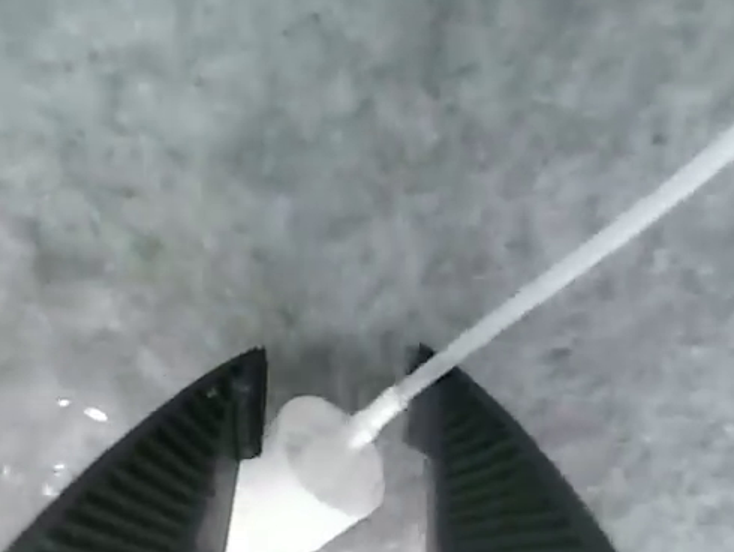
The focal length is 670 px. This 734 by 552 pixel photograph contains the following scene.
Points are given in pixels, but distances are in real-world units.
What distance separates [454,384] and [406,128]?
4.7cm

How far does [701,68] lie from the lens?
9.8 centimetres

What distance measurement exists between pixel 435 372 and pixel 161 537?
0.053m

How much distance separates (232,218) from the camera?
0.355 ft

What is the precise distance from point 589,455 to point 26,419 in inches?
4.18

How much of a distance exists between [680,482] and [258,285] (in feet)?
0.288

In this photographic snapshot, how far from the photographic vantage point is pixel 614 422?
12.5cm

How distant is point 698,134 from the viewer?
10.2 cm

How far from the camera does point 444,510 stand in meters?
0.092

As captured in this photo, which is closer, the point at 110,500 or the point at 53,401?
the point at 110,500

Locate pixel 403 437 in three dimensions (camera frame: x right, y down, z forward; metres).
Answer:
(0.007, 0.030, 0.126)

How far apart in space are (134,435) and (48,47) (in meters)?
0.059

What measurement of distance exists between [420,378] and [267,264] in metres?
0.034

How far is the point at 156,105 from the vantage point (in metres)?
0.100

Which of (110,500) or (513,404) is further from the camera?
(513,404)

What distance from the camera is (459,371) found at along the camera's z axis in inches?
4.85

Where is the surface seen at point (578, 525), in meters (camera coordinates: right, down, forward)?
(0.028, 0.033, 0.090)

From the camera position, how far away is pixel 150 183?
0.106 m

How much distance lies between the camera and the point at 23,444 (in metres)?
0.129

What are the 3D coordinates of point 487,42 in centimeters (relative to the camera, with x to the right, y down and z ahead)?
(1.7, -3.3, 9.6)
